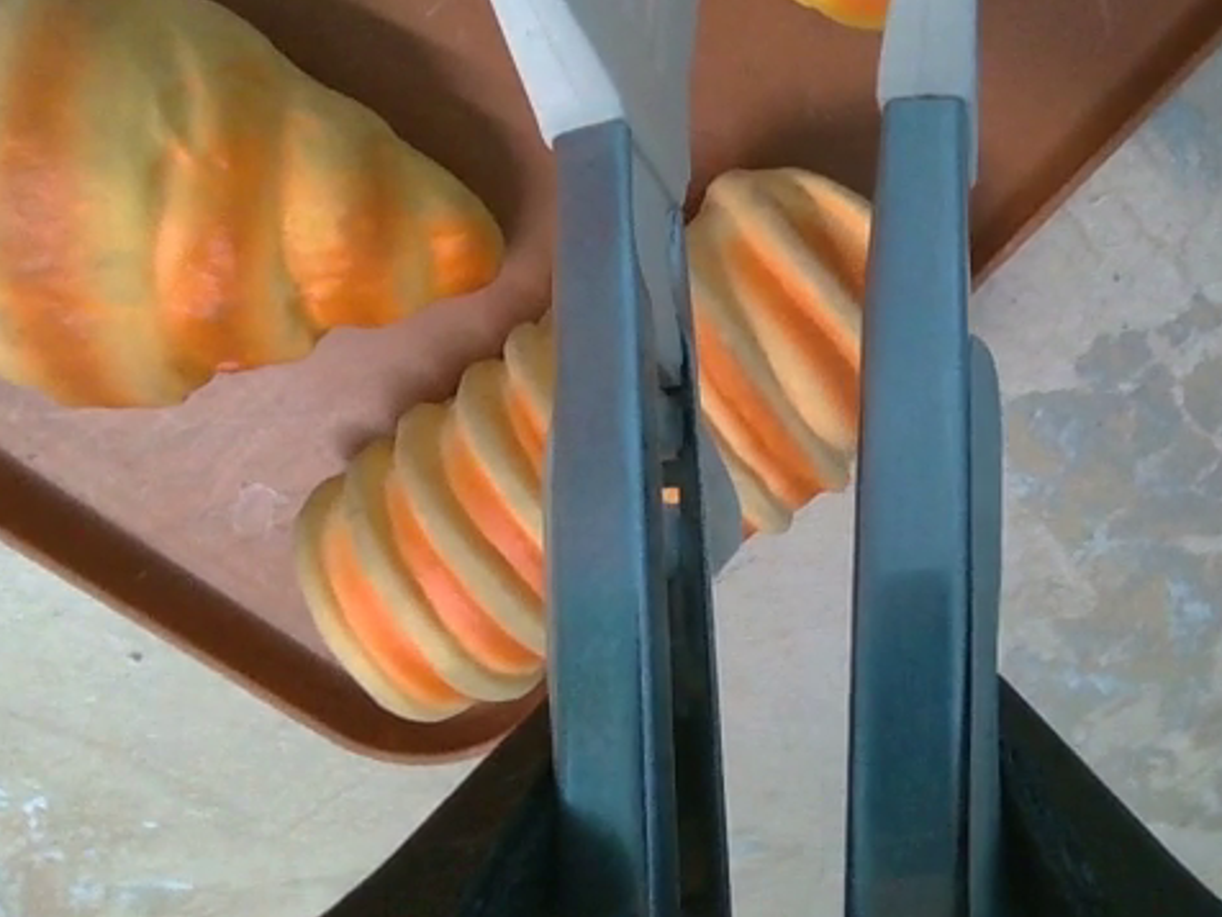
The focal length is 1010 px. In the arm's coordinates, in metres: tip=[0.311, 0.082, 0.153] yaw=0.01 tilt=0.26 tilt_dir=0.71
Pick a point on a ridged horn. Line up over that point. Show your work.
Ridged horn: at (455, 540)
Where the gripper would land: (778, 722)
Error right in the image ≈ -0.042 m
Error up in the image ≈ -0.027 m, ignoring height (the point only appears above the landing spot because of the viewpoint)
Image right, in the arm's axes = (cos(yaw), sin(yaw)) = (cos(0.01), sin(0.01)) = (1.000, 0.010)
Image up, in the arm's axes = (-sin(yaw), cos(yaw)) = (-0.010, 1.000)
Move = error right · image right + error up · image up = -0.042 · (1.000, 0.010) + (-0.027) · (-0.010, 1.000) = (-0.042, -0.027) m
New position = tip + move = (0.311, 0.082) + (-0.042, -0.027) = (0.269, 0.055) m
Length of the move = √((-0.042)² + (-0.027)²) = 0.050 m
Lined up before the move (within 0.02 m)? 0.050 ≥ 0.02, so no
